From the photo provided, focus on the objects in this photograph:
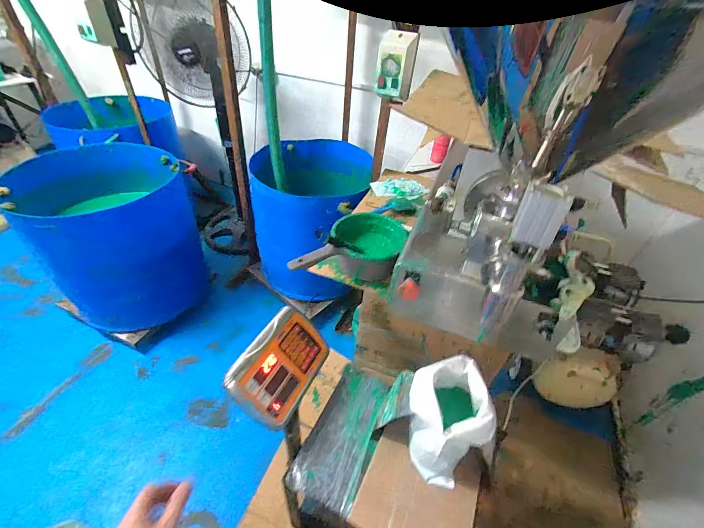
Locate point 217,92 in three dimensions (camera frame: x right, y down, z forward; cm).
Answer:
(-64.0, -81.3, 152.8)

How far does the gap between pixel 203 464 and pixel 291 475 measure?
0.658 meters

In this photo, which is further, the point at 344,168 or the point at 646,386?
the point at 344,168

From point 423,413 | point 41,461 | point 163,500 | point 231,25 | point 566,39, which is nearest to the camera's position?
point 566,39

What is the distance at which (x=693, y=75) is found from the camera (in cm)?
31.9

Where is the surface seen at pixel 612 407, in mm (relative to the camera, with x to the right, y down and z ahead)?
(1088, 600, 1343)

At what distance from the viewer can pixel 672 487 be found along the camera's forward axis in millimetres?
1019

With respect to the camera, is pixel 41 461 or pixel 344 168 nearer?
pixel 41 461

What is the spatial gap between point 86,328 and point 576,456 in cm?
219.3

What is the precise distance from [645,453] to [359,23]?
198.7 centimetres

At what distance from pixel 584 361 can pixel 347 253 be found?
1.020 meters

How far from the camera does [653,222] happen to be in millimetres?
1430

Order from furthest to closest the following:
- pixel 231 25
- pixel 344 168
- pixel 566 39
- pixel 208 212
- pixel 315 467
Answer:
pixel 208 212, pixel 344 168, pixel 231 25, pixel 315 467, pixel 566 39

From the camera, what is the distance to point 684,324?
1061 millimetres

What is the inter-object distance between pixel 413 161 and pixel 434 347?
786mm

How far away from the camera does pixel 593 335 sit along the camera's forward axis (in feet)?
3.703

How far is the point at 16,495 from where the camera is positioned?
3.371ft

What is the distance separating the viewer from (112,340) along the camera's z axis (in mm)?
1391

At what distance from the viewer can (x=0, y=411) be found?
4.018 ft

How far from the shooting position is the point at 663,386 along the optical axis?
1.135 meters

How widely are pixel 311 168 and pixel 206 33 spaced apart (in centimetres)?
70.4

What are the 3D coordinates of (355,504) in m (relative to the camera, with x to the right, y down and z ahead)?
(0.007, 0.482, 0.644)
